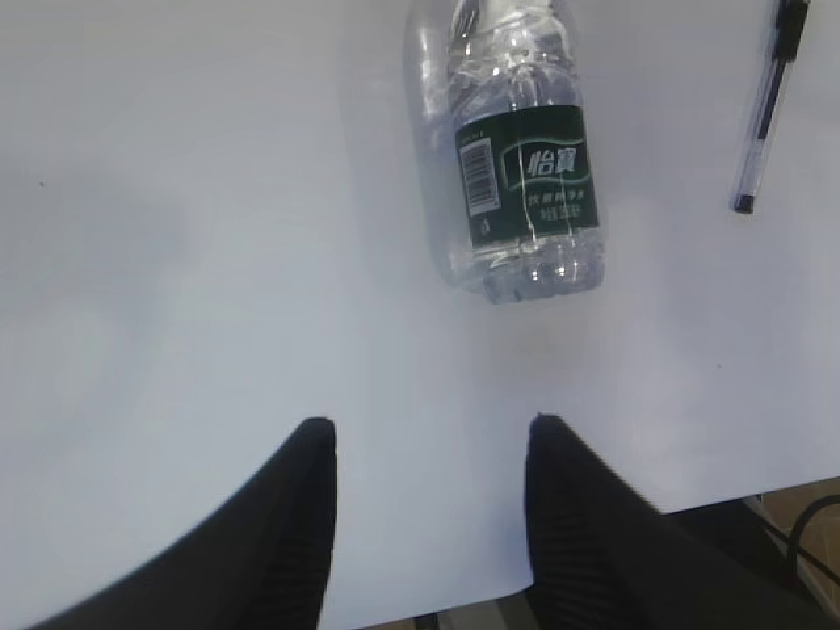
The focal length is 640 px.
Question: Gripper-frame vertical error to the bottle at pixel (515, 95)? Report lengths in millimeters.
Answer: up: 52 millimeters

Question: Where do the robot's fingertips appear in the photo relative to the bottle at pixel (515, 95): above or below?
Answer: below

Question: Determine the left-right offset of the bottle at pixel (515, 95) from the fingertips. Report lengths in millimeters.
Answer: right: 37 millimeters

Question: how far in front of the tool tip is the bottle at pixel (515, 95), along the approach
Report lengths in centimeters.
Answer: 18.8 centimeters

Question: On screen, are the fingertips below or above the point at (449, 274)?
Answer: below

